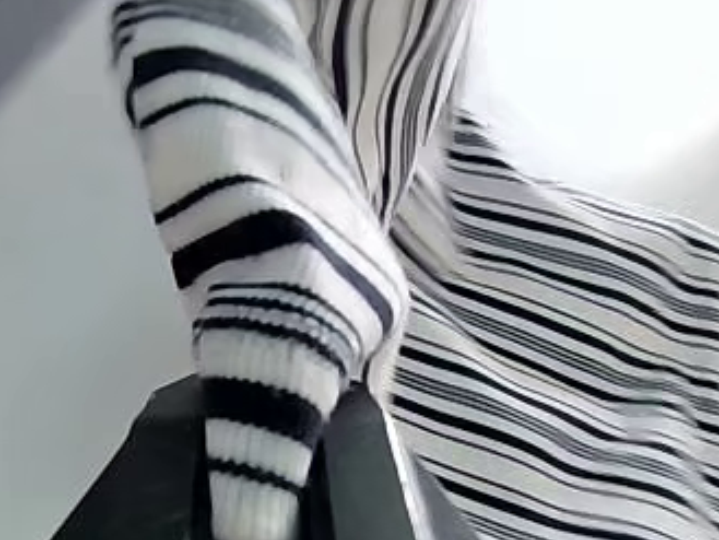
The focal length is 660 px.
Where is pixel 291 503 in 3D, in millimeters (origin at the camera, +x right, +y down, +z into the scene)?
(-6, 22, 61)

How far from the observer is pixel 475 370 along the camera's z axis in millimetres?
213

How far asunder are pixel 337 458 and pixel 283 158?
0.033m

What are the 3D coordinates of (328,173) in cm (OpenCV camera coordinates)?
(-0.4, -1.1, 7.8)

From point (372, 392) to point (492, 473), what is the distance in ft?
0.437

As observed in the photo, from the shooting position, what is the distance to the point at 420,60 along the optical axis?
0.431ft

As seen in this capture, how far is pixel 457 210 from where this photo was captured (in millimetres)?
256

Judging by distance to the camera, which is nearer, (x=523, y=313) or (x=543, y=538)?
(x=543, y=538)

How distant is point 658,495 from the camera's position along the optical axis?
215 mm

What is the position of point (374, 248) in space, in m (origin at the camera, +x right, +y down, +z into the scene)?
(0.002, -0.003, 0.082)

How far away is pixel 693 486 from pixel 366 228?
0.195m

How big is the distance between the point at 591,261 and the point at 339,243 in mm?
209

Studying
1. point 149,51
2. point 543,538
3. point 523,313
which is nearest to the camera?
point 149,51

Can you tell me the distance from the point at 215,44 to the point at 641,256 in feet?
0.777

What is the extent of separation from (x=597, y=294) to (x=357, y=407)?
0.681 feet

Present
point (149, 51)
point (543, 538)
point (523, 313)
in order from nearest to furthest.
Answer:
point (149, 51), point (543, 538), point (523, 313)

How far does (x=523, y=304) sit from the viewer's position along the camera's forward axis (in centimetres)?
24.2

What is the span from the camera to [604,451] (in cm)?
21.9

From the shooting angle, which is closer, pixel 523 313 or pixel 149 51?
pixel 149 51

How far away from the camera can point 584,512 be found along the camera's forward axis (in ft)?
0.657

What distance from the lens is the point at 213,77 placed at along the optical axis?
74 mm

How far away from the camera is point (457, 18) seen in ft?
0.456
